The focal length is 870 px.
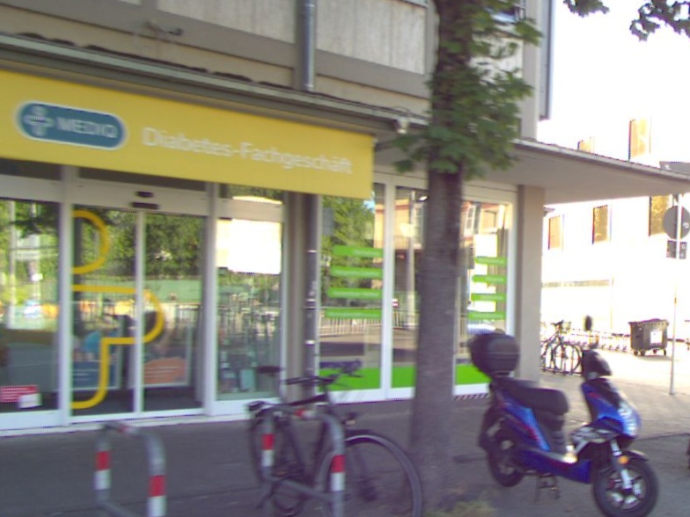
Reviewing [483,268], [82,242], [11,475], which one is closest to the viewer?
[11,475]

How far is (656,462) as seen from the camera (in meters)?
7.79

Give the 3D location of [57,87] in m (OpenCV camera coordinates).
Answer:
(-2.20, -1.27, 7.47)

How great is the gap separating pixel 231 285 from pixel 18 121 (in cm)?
349

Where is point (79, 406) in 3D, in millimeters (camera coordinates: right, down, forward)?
(-2622, 1464, 9330)

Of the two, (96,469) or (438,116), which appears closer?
(438,116)

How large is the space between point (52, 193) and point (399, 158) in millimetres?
4570

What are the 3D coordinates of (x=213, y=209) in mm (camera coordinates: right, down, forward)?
(-1377, -491, 9910)

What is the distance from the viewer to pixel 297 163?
28.2ft

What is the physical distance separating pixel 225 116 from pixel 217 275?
7.25 feet

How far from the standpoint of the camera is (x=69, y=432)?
28.3 feet

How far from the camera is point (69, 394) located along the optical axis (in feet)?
29.9

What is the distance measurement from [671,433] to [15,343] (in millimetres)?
8013

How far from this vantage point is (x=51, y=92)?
7.45 meters

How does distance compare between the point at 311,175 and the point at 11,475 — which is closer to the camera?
the point at 11,475

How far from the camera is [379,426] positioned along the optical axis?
5.08 meters

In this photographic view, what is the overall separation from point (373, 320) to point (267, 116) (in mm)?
40678

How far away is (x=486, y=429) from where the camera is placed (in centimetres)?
690

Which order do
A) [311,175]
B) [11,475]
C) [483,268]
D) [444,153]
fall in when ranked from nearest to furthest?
[444,153] < [11,475] < [311,175] < [483,268]

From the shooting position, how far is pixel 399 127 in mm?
5772

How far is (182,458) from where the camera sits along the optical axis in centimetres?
758

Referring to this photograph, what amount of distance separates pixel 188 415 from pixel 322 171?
2.97m
